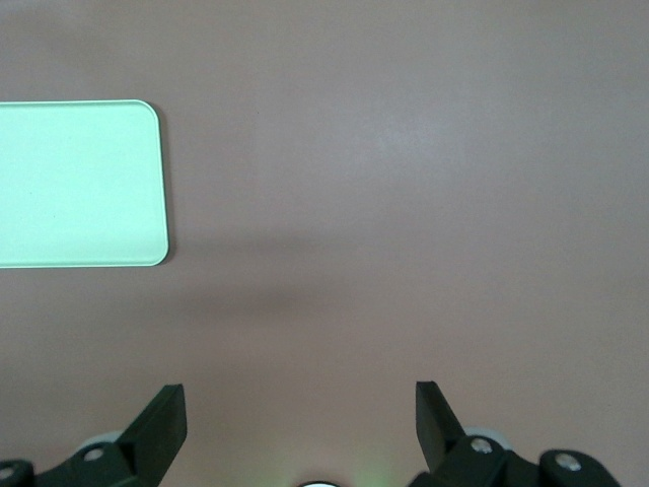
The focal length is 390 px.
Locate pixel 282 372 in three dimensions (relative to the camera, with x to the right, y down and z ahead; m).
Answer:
(-0.078, 0.225, 0.690)

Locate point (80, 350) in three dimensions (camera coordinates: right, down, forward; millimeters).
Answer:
(-436, 187, 689)

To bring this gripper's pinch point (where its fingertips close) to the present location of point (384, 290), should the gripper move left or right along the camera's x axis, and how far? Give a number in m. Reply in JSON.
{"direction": "right", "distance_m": 0.109}

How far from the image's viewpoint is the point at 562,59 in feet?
1.970

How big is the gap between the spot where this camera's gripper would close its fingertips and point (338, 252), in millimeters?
494

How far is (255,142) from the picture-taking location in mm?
627

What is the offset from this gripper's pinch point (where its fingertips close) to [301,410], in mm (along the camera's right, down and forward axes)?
(-34, 236, 537)

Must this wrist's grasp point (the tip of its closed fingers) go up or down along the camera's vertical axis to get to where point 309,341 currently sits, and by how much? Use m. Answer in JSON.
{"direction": "down", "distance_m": 0.107}

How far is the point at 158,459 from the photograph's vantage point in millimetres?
125

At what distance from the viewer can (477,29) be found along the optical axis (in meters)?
0.596

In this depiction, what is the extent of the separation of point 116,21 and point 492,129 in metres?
0.610

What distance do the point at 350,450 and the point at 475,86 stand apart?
0.660 m

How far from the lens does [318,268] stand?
65.9cm

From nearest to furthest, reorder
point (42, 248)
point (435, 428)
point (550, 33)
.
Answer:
point (435, 428)
point (550, 33)
point (42, 248)

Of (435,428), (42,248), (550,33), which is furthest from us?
(42,248)

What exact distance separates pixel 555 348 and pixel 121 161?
2.610 feet

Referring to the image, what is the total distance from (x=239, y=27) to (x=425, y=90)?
303 mm

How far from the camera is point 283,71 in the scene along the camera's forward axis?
60.9 cm

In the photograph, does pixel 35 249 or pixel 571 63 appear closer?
pixel 571 63

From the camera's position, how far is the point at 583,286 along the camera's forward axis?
2.158 feet

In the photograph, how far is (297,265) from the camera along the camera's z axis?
65.9cm

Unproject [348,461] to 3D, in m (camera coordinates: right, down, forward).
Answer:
(0.039, 0.397, 0.716)

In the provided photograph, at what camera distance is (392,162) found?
2.066 ft

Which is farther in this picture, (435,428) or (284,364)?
(284,364)

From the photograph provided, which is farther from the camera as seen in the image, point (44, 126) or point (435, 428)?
point (44, 126)

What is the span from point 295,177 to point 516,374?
51.4 cm

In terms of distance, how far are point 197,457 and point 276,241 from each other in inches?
16.99
